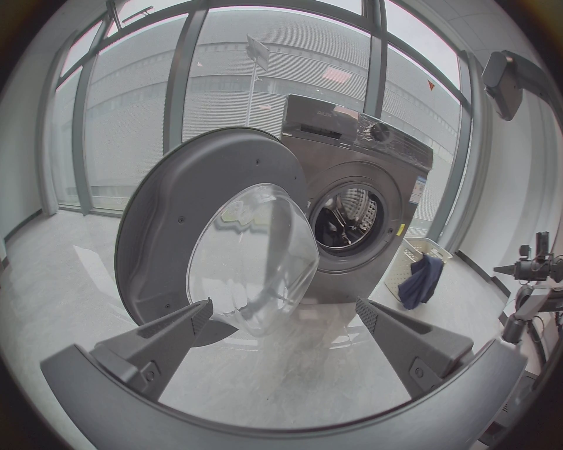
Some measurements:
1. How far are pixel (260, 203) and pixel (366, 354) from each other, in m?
approximately 0.764m
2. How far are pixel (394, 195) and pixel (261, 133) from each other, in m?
approximately 0.525m
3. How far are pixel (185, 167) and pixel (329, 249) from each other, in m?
approximately 0.613m
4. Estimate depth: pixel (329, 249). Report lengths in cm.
approximately 63.8cm
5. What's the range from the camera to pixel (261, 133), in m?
approximately 0.206m
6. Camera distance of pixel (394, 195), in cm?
approximately 47.8cm
